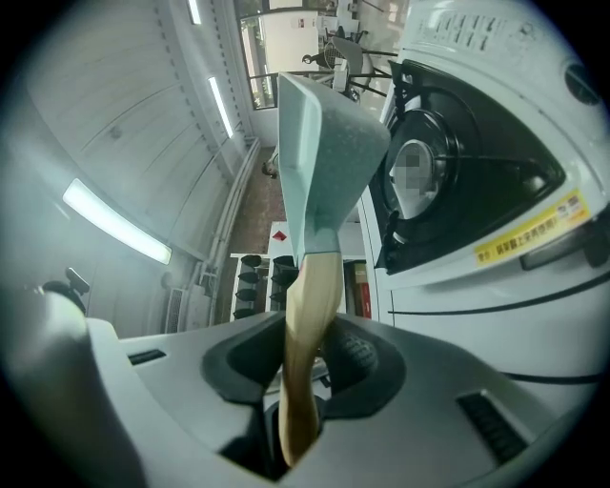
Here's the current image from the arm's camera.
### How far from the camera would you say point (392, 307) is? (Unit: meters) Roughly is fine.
Point (392, 307) sits about 0.29 m away.

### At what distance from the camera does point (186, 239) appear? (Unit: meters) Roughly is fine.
Estimated at 1.86 m.

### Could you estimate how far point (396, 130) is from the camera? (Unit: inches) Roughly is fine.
Roughly 5 in.

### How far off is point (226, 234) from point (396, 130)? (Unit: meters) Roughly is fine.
Straight line: 2.83 m.

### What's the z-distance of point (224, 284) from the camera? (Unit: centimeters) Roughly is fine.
It's about 227 cm away.

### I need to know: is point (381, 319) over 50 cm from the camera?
no

